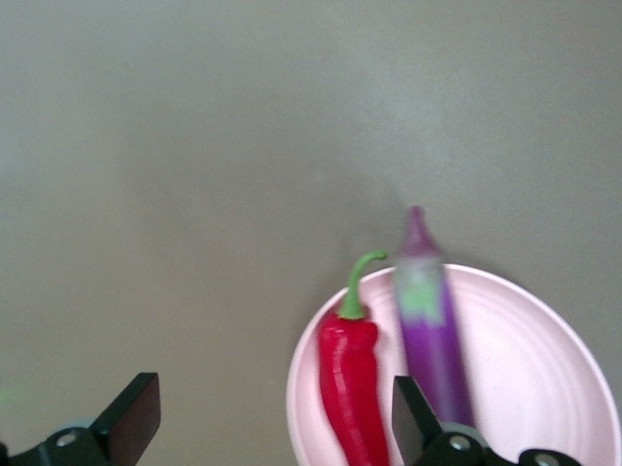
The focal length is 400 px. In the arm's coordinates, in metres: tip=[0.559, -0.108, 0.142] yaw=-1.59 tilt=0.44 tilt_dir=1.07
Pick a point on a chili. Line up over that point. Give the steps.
Chili: pixel (351, 394)
Where the gripper would land: (348, 358)
Error right in the picture ≈ 0.000 m
Error up in the picture ≈ -0.024 m
Picture right, in the arm's axes = (cos(yaw), sin(yaw)) = (cos(-1.59), sin(-1.59)) = (-0.019, -1.000)
Picture up, in the arm's axes = (-sin(yaw), cos(yaw)) = (1.000, -0.019)
Move = error right × picture right + error up × picture up = 0.000 × (-0.019, -1.000) + (-0.024) × (1.000, -0.019) = (-0.024, 0.000) m
Goal = tip + move = (0.559, -0.108) + (-0.024, 0.000) = (0.535, -0.108) m
Distance to move = √((-0.024)² + 0.000²) = 0.024 m
Lined up to begin with (within 0.02 m)? 0.024 ≥ 0.02, so no
